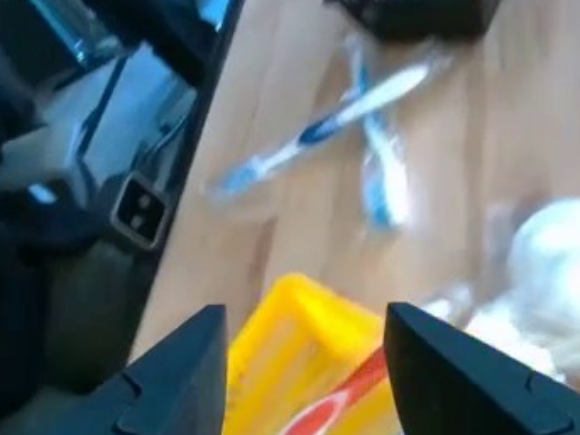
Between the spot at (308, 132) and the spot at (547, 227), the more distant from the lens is the spot at (308, 132).
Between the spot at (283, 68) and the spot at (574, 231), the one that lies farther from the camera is the spot at (283, 68).
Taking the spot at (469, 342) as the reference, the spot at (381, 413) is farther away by 131 mm.
